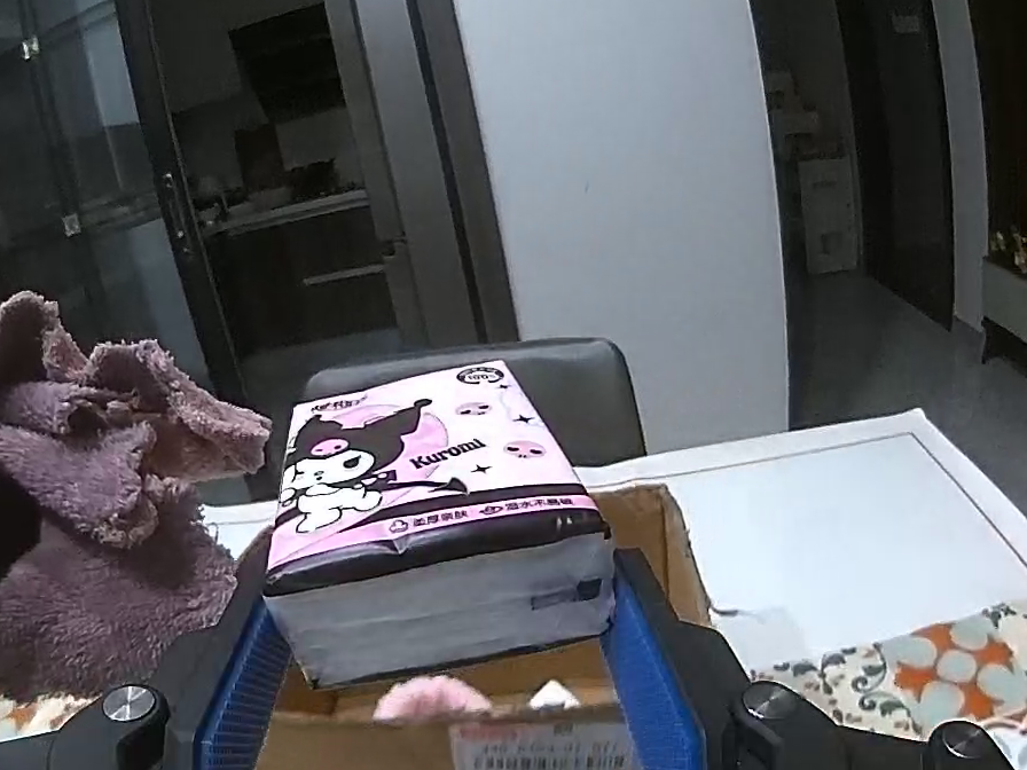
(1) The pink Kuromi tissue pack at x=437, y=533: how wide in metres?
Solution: 0.047 m
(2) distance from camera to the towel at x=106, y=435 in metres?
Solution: 0.150 m
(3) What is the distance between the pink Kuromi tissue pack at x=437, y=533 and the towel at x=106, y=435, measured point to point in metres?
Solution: 0.095 m
